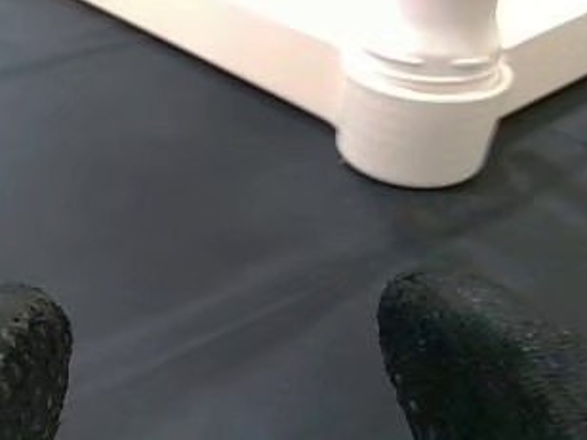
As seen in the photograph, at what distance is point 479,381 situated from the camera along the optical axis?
0.266ft

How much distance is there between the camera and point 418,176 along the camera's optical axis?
27.8 centimetres

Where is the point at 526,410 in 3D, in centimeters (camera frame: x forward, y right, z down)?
(7.4, 2.1, 1.8)

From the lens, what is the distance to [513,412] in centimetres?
7.5

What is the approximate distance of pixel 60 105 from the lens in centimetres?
30.9

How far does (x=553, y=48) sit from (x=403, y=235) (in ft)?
0.403

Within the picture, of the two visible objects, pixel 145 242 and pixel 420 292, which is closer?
pixel 420 292

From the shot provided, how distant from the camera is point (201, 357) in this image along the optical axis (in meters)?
0.202

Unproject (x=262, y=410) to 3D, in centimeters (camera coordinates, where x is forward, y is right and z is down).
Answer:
(19.0, -0.8, 4.7)

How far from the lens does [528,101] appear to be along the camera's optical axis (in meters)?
0.335

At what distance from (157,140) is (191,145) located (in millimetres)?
14

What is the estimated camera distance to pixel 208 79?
34.3 cm

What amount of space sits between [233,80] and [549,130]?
133 mm

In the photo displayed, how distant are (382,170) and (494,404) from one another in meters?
0.203

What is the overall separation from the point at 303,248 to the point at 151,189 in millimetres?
60

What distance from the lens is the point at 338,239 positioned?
0.828ft

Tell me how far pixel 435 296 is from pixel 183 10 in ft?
0.932

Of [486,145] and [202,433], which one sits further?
[486,145]

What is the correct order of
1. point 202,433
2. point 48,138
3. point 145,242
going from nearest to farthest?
point 202,433 < point 145,242 < point 48,138

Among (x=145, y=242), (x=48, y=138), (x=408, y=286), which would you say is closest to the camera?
(x=408, y=286)

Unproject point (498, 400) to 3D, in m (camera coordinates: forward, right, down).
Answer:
(0.078, 0.020, 0.018)

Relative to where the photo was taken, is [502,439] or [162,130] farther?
[162,130]

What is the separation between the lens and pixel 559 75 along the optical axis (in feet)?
1.130
